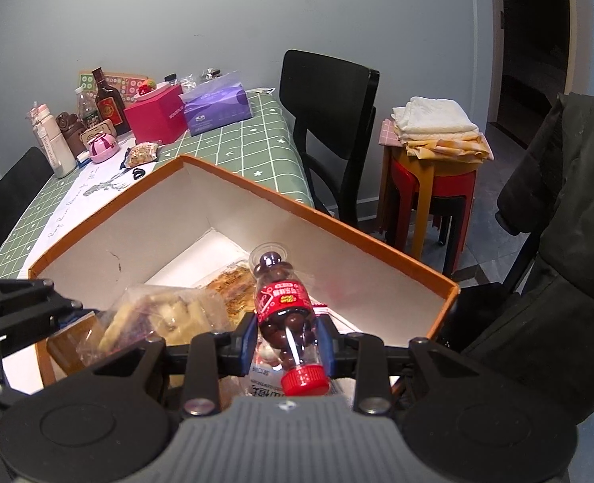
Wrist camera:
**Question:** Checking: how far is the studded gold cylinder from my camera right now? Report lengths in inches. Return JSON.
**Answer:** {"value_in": null}

**Question:** Is a snack packet in the frame? Return JSON.
**Answer:** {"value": true}

**Question:** Where in the image do you see a green checked tablecloth, and how far from the camera (in inches)? Return JSON.
**Answer:** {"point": [253, 140], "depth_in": 21.8}

**Question:** Work out whether pixel (65,113) or the black chair near (329,112) is the more distant one. Return JSON.
**Answer:** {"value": "pixel (65,113)"}

